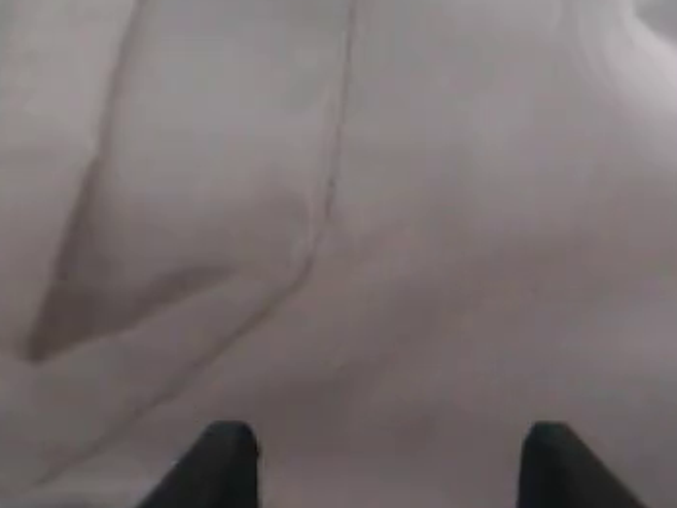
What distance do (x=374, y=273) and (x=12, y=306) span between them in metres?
0.096

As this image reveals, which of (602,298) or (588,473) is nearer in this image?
(588,473)

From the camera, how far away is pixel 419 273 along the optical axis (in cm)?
25.5

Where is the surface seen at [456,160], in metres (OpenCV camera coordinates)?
(0.033, -0.026, 0.265)

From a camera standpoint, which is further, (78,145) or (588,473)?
(78,145)

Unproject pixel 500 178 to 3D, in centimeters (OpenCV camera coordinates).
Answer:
(4.5, -2.1, 26.2)

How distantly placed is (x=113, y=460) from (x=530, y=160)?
0.136m

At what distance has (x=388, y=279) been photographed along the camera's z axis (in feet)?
0.839

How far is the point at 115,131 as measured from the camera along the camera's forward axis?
0.919 feet

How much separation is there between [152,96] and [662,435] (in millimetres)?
169

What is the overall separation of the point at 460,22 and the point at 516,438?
4.77 inches

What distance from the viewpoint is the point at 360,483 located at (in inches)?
9.36

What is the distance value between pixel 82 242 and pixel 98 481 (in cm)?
6.6

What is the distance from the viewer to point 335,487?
0.237 meters

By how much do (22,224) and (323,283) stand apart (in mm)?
85

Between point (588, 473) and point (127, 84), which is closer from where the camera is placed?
point (588, 473)

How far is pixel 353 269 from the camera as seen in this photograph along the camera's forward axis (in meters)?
0.258

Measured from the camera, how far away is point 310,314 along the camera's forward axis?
25.6 centimetres

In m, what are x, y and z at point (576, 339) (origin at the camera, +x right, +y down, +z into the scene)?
(0.062, 0.022, 0.249)

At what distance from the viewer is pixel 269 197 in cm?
26.9

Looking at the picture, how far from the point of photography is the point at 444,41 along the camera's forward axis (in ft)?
0.910
